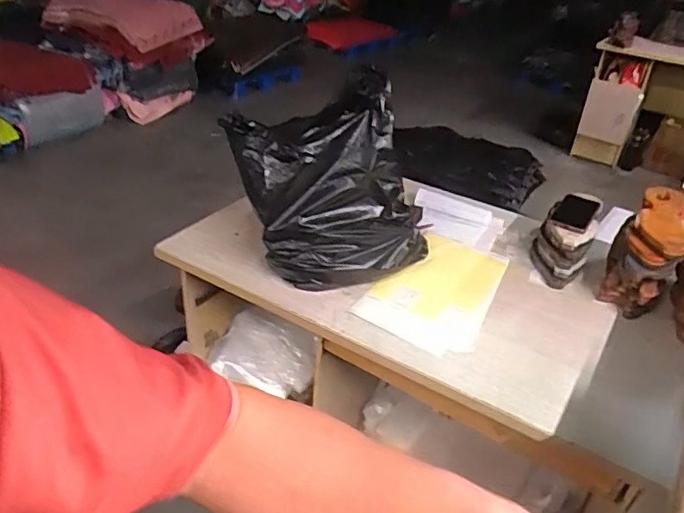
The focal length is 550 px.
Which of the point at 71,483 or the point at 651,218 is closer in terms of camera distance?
the point at 71,483

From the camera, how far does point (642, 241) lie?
1039 millimetres

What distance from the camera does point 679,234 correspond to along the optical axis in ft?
3.332

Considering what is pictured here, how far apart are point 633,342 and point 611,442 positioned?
0.876ft

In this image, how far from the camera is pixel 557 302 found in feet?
3.651

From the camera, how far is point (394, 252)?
3.547 feet

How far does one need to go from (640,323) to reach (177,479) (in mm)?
1002

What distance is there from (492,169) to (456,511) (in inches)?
100.83

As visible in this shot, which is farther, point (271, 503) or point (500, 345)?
point (500, 345)

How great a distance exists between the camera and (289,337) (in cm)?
134.6

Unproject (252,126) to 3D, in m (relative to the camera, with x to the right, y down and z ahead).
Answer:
(-0.173, -0.252, 1.060)

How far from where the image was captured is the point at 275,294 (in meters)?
1.064

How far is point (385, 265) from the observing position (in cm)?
108.8

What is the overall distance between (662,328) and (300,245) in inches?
27.68

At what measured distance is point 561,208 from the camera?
1.274 metres

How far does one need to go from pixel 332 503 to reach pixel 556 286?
0.923m

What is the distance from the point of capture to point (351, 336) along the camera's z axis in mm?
966

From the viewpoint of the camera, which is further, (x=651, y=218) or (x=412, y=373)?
(x=651, y=218)

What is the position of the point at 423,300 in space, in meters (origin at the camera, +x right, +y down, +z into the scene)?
(0.160, 0.087, 1.071)

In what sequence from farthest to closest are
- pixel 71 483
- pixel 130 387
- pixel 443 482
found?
pixel 443 482
pixel 130 387
pixel 71 483

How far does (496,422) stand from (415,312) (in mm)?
255

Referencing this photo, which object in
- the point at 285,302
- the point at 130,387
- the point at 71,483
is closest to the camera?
the point at 71,483

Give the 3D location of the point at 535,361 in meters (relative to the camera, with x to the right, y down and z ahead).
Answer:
(0.338, 0.184, 0.954)
